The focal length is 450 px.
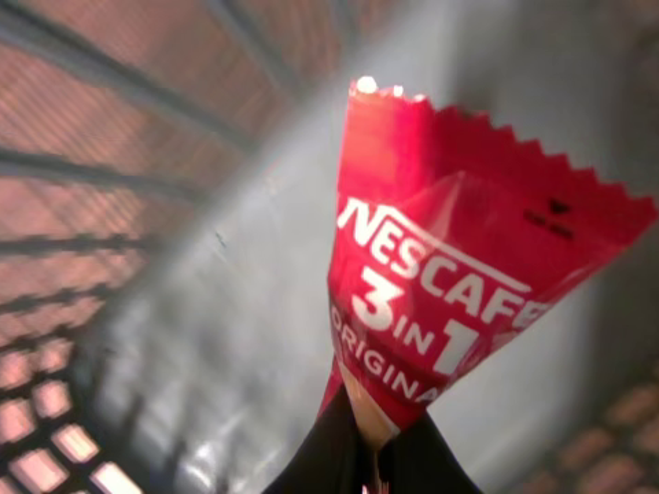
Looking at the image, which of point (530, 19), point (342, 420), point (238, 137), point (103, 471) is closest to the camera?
point (342, 420)

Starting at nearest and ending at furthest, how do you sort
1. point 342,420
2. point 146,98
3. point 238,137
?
point 342,420, point 146,98, point 238,137

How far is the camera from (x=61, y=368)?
273 millimetres

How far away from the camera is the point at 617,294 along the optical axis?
240 mm

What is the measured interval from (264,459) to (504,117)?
0.816 feet

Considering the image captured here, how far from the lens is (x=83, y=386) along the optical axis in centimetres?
28.1

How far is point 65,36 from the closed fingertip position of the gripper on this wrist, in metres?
0.111

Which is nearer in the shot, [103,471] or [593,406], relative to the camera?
[593,406]

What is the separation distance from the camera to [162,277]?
273mm

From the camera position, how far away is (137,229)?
8.82 inches

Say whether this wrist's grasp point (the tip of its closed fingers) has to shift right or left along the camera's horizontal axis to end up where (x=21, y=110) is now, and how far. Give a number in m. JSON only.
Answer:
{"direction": "left", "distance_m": 0.085}

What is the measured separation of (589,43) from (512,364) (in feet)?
0.617

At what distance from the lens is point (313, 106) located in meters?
0.250

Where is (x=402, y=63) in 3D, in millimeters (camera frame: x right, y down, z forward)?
(43, -105, 253)

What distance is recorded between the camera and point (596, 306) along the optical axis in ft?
0.793

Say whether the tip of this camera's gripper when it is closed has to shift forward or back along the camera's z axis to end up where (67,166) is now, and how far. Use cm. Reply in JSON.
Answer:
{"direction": "forward", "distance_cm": 5.7}

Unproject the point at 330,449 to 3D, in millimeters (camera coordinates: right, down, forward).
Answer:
(0, 29, 65)

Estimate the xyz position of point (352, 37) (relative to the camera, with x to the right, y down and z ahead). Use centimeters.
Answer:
(1.2, -10.5, 22.2)

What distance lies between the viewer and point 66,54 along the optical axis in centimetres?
11.5

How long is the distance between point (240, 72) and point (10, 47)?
0.276 ft

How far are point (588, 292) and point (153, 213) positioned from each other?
237 mm

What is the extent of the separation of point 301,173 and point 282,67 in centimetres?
7.2

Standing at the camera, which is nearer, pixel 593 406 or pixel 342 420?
pixel 342 420

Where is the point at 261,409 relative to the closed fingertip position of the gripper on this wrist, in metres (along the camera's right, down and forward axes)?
(-0.049, 0.064, 0.179)

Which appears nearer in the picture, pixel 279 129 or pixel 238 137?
pixel 238 137

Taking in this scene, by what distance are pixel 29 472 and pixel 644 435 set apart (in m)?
0.303

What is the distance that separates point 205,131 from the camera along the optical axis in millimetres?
193
